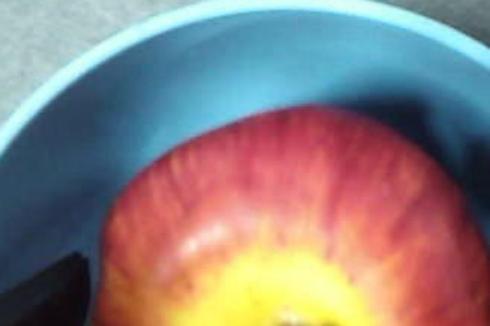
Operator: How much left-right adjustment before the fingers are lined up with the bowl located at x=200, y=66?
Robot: 19 millimeters left
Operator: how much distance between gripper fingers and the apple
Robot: 26 millimeters
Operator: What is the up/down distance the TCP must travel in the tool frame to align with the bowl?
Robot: 34 millimeters up
